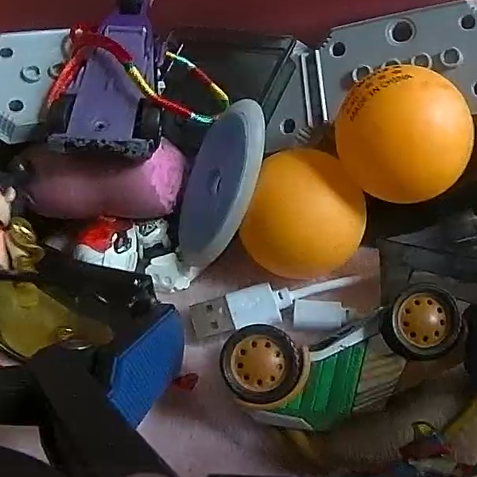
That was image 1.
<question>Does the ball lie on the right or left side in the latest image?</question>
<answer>right</answer>
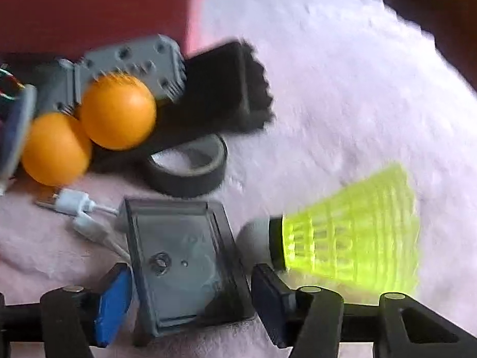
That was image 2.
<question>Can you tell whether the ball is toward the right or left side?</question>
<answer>left</answer>
